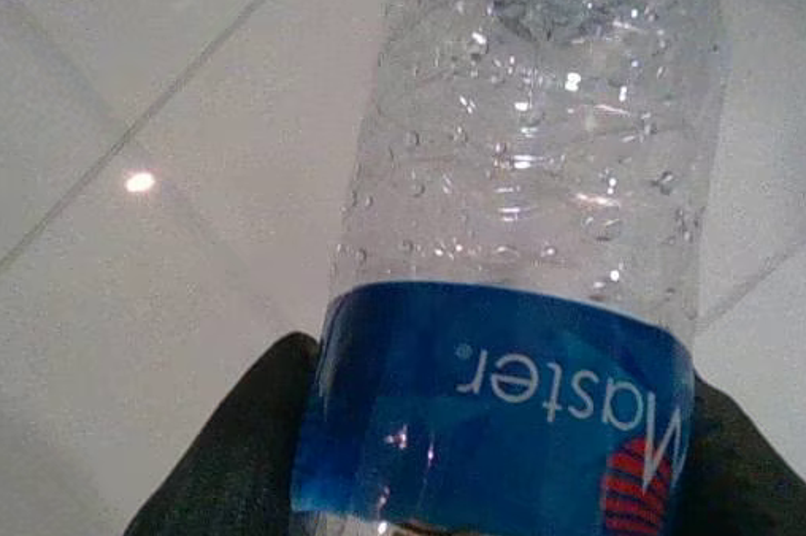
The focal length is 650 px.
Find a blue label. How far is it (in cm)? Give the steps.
Position in the image: (478, 408)
Edges: (316, 380), (684, 458)
Apparent size = √((684 − 316)² + (458 − 380)²) = 376 px
Actual size ≈ 4.3 cm
Distance from the camera = focal length × actual size ÷ apparent size = 650 × 4.3 ÷ 376 = 7.4 cm
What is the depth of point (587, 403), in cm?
6.8
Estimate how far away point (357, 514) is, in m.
0.070
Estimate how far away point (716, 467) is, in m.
0.073
